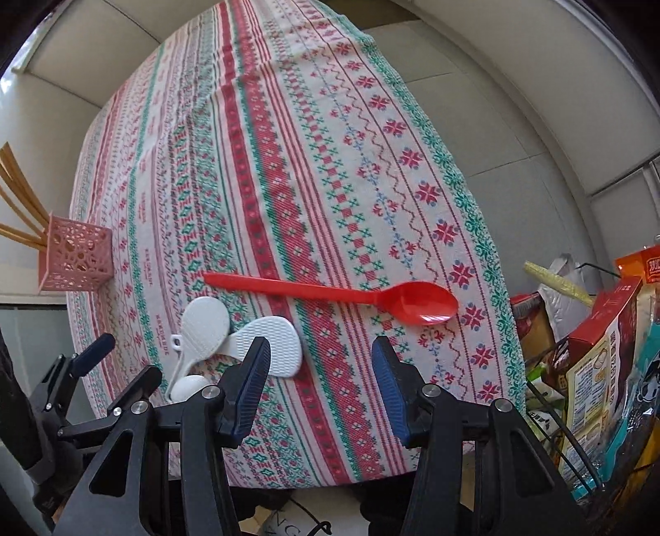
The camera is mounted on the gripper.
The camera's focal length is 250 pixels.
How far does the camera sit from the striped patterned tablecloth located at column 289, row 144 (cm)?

Around 18.2 cm.

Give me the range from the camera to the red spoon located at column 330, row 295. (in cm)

Depth: 16.3 cm.

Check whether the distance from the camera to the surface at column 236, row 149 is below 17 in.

yes

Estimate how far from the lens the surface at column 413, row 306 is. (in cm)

It's 15.1 cm away.

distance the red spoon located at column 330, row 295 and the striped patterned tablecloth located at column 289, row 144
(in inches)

Estimated: 4.9 in.

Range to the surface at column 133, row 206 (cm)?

Close to 23.4 cm.

